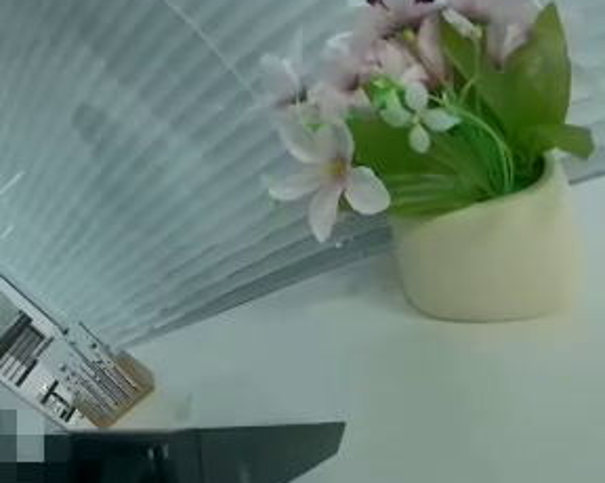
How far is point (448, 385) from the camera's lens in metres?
0.197

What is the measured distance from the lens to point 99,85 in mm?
299

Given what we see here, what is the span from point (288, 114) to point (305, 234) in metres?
0.196

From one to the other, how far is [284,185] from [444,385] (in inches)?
6.15

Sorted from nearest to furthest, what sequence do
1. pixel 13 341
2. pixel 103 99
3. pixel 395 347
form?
pixel 395 347, pixel 103 99, pixel 13 341

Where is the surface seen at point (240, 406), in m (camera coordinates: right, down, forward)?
(-0.048, 0.143, 0.252)

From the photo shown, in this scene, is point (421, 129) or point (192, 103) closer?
point (421, 129)

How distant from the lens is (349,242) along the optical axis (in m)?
0.377

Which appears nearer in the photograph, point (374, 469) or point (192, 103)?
point (374, 469)

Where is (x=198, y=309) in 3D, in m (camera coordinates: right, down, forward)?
(-0.145, 0.094, 0.435)

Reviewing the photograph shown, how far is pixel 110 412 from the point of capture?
11.98 inches

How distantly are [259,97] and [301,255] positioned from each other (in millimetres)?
172

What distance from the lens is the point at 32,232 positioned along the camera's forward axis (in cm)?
39.5

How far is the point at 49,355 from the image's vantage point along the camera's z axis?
0.293m

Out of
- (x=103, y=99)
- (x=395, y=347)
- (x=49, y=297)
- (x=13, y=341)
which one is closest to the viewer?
(x=395, y=347)

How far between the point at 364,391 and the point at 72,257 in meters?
0.456

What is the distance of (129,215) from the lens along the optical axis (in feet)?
1.239

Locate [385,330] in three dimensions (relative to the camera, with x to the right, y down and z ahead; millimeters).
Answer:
(70, 68, 265)

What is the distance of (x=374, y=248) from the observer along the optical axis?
374 mm

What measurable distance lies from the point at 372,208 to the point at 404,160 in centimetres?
3.9

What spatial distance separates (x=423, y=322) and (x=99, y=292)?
0.465 meters

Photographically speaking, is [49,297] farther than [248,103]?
Yes

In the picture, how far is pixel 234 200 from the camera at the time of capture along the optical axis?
0.363 metres
